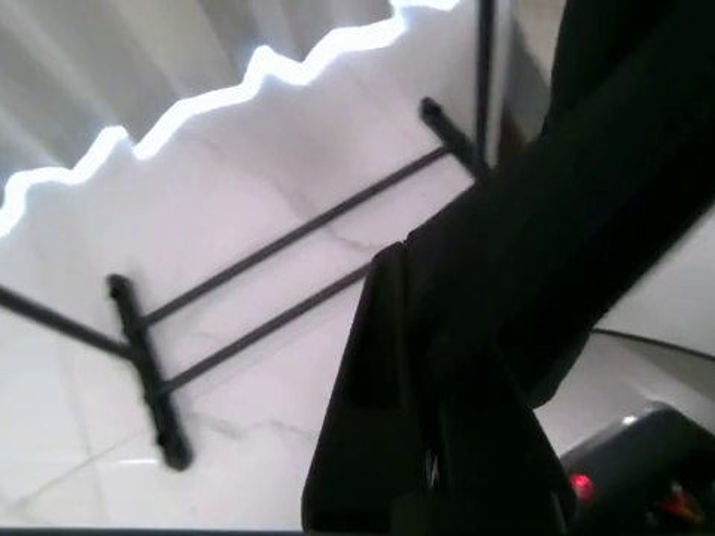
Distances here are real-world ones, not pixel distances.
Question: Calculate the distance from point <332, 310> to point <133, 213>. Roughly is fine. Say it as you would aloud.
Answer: fifty centimetres

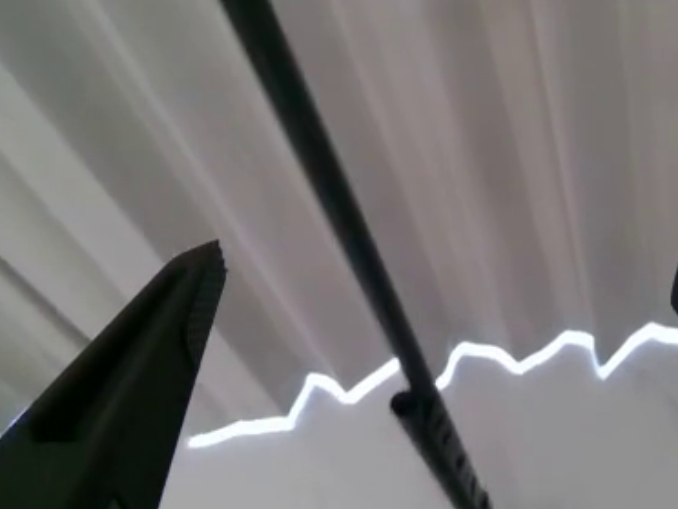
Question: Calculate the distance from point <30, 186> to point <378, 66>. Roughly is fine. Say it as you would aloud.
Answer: fifty-seven centimetres

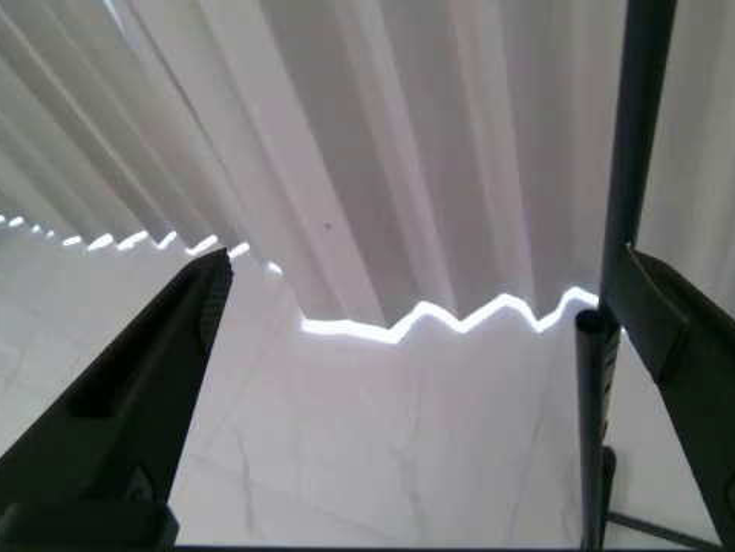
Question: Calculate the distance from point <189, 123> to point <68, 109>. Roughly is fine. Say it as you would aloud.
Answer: forty-six centimetres

